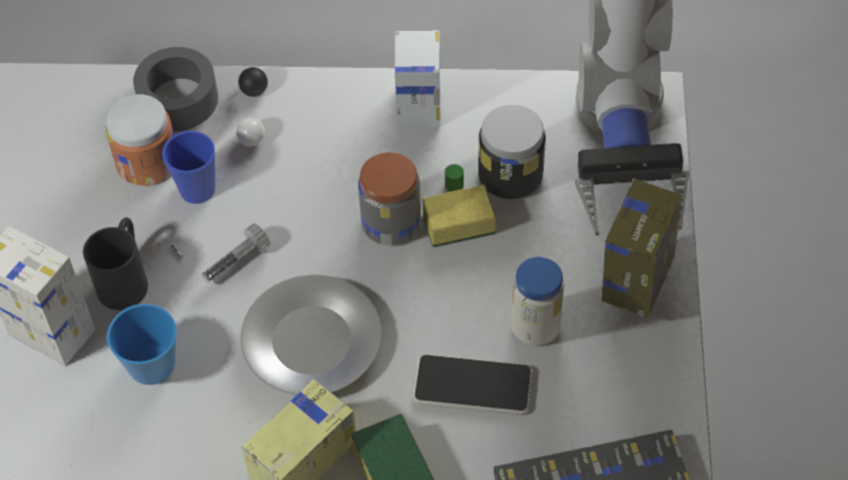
**Question:** For this image, determine the depth of the box near <640, 247>.
**Answer:** 1.95 m.

**Question:** For this image, determine the depth of the plate near <310, 333>.
**Answer:** 2.09 m.

**Question:** For this image, determine the depth of pixel <127, 331>.
**Answer:** 2.05 m.

**Question:** For this image, determine the depth of pixel <665, 313>.
**Answer:** 2.10 m.

**Question:** For this image, determine the depth of pixel <666, 263>.
**Answer:** 2.06 m.

**Question:** For this image, determine the depth of pixel <55, 347>.
**Answer:** 2.04 m.

**Question:** Looking at this photo, what's the depth of pixel <606, 263>?
**Answer:** 2.00 m.

**Question:** At what distance from the camera does pixel <597, 459> appear?
**Answer:** 1.97 m.

